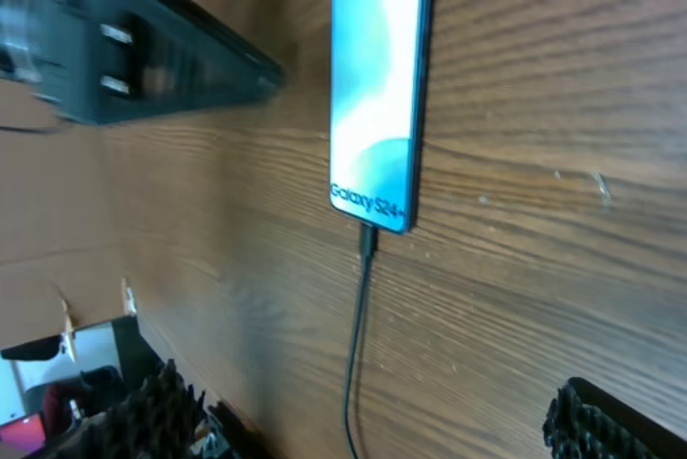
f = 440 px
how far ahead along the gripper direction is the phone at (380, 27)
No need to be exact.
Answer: About 0.19 m.
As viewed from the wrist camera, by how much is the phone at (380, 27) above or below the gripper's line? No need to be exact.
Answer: Up 0.08 m.
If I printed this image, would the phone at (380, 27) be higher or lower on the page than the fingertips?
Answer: Higher.
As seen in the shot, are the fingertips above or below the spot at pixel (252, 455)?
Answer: Above.
